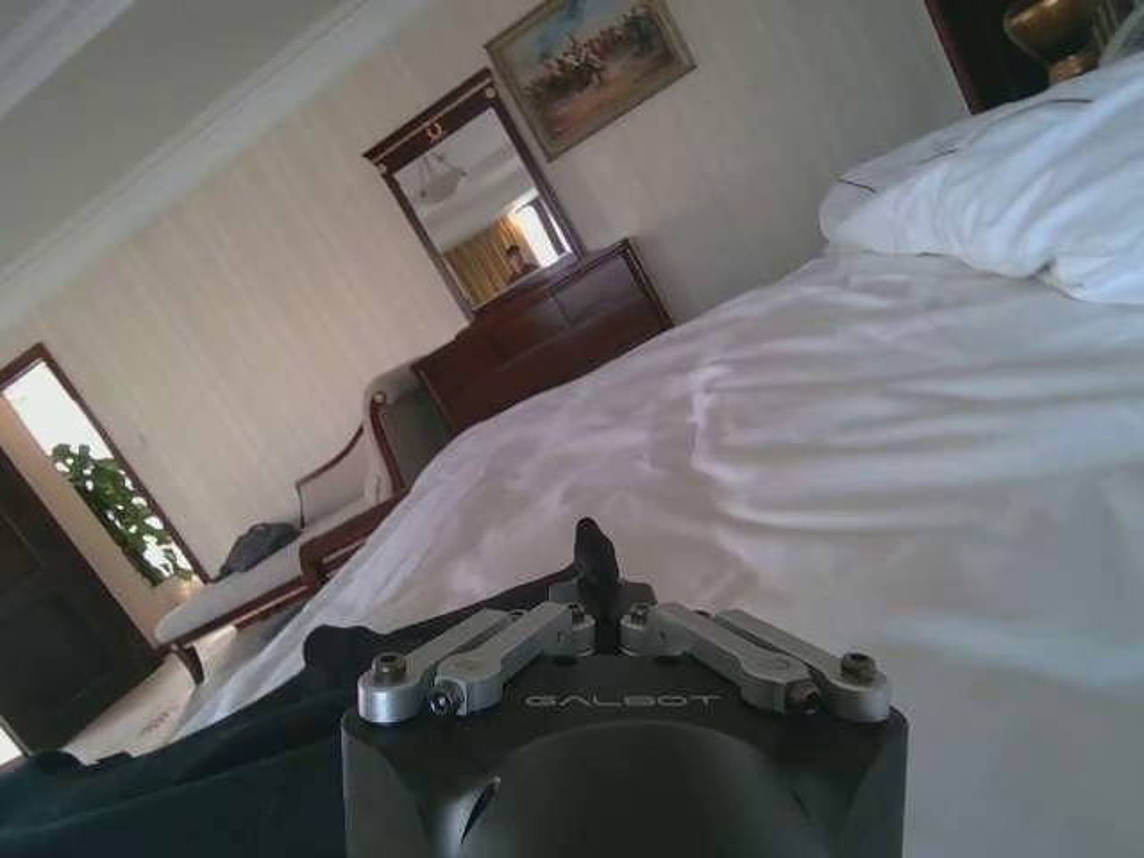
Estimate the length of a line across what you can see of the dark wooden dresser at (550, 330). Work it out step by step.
Physical size ≈ 114.1 cm
Endpoints: (431, 394), (647, 279)
Size in pixels = sqrt((647 - 431)^2 + (394 - 279)^2) = 245 px
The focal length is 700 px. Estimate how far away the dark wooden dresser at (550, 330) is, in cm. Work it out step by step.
Depth = focal length * physical size / size in pixels = 700 * 114.1 / 245 = 326.0 cm
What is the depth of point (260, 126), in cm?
354.5
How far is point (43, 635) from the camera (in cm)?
420.6
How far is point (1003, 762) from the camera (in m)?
0.241
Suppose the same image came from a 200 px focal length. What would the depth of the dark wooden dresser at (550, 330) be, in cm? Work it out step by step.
Depth = focal length * physical size / size in pixels = 200 * 114.1 / 245 = 93.1 cm
